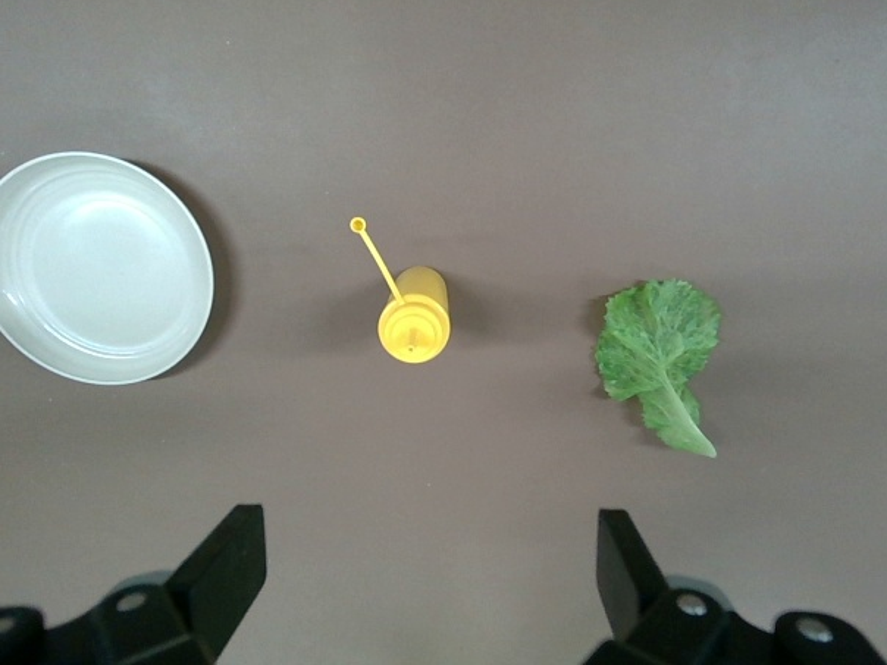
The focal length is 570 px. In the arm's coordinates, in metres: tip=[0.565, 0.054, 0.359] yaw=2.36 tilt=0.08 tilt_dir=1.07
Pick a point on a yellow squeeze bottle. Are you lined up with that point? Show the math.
Yellow squeeze bottle: pixel (416, 316)
Spot straight below the gripper: (446, 343)
Offset right in the picture ~ -0.019 m
Offset up in the picture ~ 0.019 m
Picture right, in the arm's axes = (cos(yaw), sin(yaw)) = (cos(2.36), sin(2.36)) = (-0.710, 0.704)
Picture up, in the arm's axes = (-sin(yaw), cos(yaw)) = (-0.704, -0.710)
Move = offset right * picture right + offset up * picture up = -0.019 * (-0.710, 0.704) + 0.019 * (-0.704, -0.710) = (0.000, -0.027) m
New position = tip + move = (0.565, 0.054) + (0.000, -0.027) = (0.565, 0.027) m
Length of the move = sqrt(0.000**2 + (-0.027)**2) = 0.027 m
Lined up (within 0.02 m)? 0.027 >= 0.02, so no
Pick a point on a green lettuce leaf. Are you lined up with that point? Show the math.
Green lettuce leaf: pixel (657, 341)
Spot straight below the gripper: (446, 343)
Offset right in the picture ~ 0.187 m
Offset up in the picture ~ -0.034 m
Picture right, in the arm's axes = (cos(yaw), sin(yaw)) = (cos(2.36), sin(2.36)) = (-0.710, 0.704)
Picture up, in the arm's axes = (-sin(yaw), cos(yaw)) = (-0.704, -0.710)
Move = offset right * picture right + offset up * picture up = 0.187 * (-0.710, 0.704) + (-0.034) * (-0.704, -0.710) = (-0.109, 0.156) m
New position = tip + move = (0.565, 0.054) + (-0.109, 0.156) = (0.456, 0.210) m
Length of the move = sqrt((-0.109)**2 + 0.156**2) = 0.190 m
Lined up (within 0.02 m)? 0.190 >= 0.02, so no
